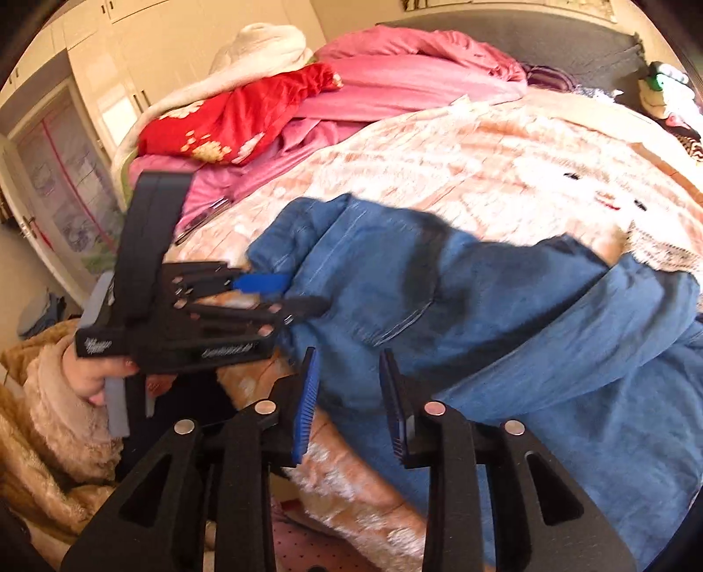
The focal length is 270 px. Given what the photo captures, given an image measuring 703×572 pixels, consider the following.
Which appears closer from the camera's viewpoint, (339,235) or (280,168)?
(339,235)

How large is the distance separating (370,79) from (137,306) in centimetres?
68.9

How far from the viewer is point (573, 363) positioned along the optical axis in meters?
0.110

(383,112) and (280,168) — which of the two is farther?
(383,112)

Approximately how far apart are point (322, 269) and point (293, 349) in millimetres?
67

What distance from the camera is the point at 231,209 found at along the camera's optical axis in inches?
17.88

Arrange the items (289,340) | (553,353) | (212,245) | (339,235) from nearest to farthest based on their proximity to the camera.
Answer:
(553,353) → (289,340) → (339,235) → (212,245)

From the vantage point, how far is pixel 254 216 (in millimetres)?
384

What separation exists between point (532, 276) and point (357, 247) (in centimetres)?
13.5

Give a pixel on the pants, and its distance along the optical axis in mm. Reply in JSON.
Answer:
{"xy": [505, 317], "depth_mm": 133}

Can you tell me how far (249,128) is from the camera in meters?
0.477

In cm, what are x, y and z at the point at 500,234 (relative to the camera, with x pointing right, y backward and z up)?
(14.2, -22.0, 5.1)

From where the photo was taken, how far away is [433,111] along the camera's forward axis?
54.6 centimetres

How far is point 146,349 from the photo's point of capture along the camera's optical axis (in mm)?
103

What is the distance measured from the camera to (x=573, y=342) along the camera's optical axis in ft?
0.364

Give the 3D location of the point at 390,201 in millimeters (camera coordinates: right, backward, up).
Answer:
(51, -318, 108)

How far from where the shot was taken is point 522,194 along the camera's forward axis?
0.247m
